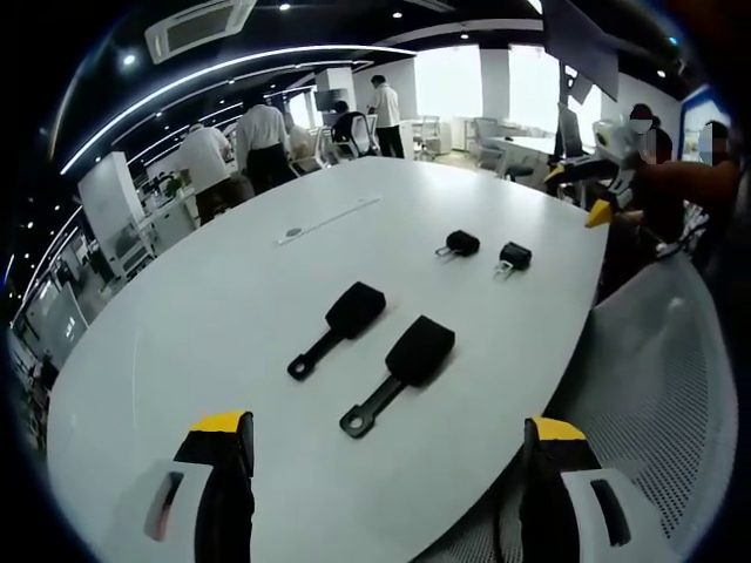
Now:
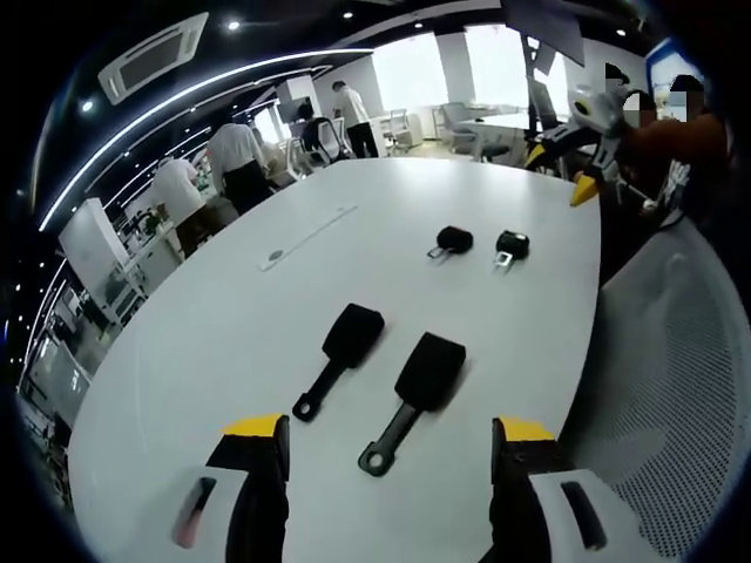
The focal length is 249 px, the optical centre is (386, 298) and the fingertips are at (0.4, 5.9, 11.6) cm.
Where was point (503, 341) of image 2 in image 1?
[492, 337]
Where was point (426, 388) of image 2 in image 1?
[414, 365]
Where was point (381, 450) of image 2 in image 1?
[363, 415]
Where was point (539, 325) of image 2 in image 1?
[527, 328]
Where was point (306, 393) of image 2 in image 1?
[303, 354]
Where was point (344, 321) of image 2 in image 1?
[349, 297]
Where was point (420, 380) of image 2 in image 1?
[409, 357]
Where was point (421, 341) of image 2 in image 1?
[416, 323]
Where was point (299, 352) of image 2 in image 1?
[303, 319]
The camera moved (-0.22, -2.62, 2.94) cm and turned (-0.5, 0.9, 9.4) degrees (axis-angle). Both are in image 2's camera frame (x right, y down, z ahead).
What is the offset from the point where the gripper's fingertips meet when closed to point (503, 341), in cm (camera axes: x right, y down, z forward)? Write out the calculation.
Same point in image 1: (492, 337)
Lens distortion: too large to triangulate
Estimated depth ≈ 26.7 cm
Right of the camera ≈ 13.8 cm
Down from the camera ≈ 5.2 cm
From the fingertips = (right, down, depth) - fingertips = (13.8, 5.2, 26.7) - (0.4, 5.9, 11.6) = (13.4, -0.7, 15.1) cm
Is that point where the fingertips would close? no
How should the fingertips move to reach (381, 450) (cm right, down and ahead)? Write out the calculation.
Same point in image 1: (363, 415)
Lens distortion: too large to triangulate
Estimated depth ≈ 20.7 cm
Right of the camera ≈ -0.5 cm
Down from the camera ≈ 14.7 cm
From the fingertips = (right, down, depth) - fingertips = (-0.5, 14.7, 20.7) - (0.4, 5.9, 11.6) = (-0.9, 8.8, 9.1) cm
Is that point where the fingertips would close? no
